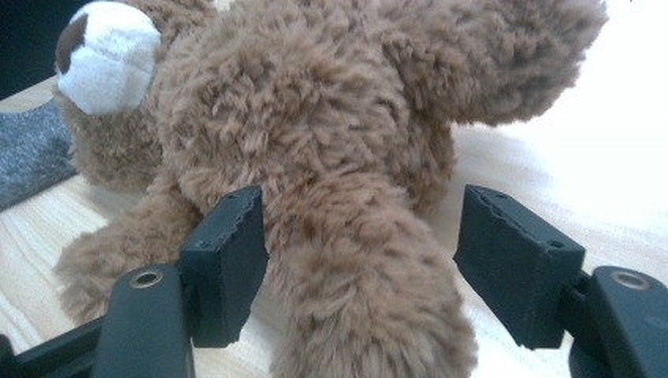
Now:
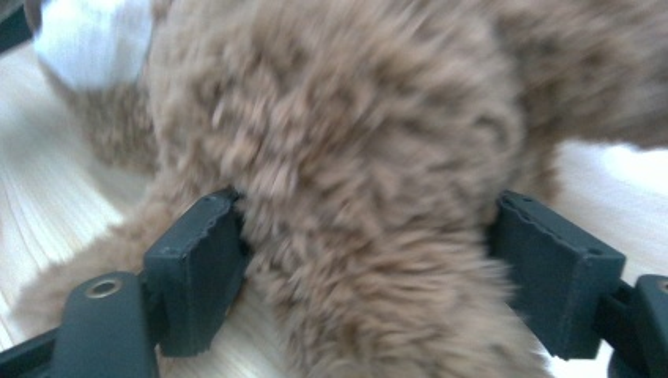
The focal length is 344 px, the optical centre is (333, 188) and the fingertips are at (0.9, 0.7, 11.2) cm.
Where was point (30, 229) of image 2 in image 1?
[30, 245]
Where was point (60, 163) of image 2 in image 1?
[57, 192]
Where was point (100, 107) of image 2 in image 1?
[109, 127]
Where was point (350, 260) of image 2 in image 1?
[305, 188]
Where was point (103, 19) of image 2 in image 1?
[118, 59]
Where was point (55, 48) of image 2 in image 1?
[78, 81]
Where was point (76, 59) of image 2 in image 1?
[94, 89]
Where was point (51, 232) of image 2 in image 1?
[50, 246]
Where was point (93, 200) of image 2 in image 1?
[89, 217]
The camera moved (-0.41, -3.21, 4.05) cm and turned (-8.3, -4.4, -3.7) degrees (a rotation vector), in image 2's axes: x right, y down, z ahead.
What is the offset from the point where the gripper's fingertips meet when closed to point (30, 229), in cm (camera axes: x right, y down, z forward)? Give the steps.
In image 1: (30, 245)
Lens distortion: small
With the camera's turn undone = (30, 245) rotated by (8.3, 4.4, 3.7) degrees = (75, 175)
Shift in y = 175 - 229 = -54 px
Pixels from centre = 175 - 188 = -13 px
Depth = (focal length * move down - pixels from centre * move ahead) / shift = (344 * (-3.21) - (-13) * 4.05) / (-54) = (-1104.24 - (-52.65)) / (-54) = -1051.59 / (-54) = 19.5 cm
Right of the camera ~ -17.4 cm
Down from the camera ~ 2.3 cm
From the fingertips = (right, down, depth) - fingertips = (-17.4, 2.3, 19.5) - (0.9, 0.7, 11.2) = (-18.3, 1.6, 8.3) cm
Between the fingers? no
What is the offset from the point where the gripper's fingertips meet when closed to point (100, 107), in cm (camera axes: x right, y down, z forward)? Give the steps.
In image 1: (109, 127)
Lens distortion: small
With the camera's turn undone = (109, 127) rotated by (8.3, 4.4, 3.7) degrees = (143, 64)
Shift in x = 143 - 100 = 43 px
Pixels from centre = 143 - 333 = -190 px
Depth = (focal length * move right - pixels from centre * move ahead) / shift = (344 * (-0.41) - (-190) * 4.05) / 43 = (-141.04 - (-769.5)) / 43 = 628.46 / 43 = 14.6 cm
Right of the camera = (x - centre x) * depth / focal length = (100 - 333) * 14.6 / 344 = -9.9 cm
Down from the camera = (y - centre y) * depth / focal length = (107 - 188) * 14.6 / 344 = -3.4 cm
From the fingertips = (right, down, depth) - fingertips = (-9.9, -3.4, 14.6) - (0.9, 0.7, 11.2) = (-10.8, -4.1, 3.4) cm
Between the fingers? no
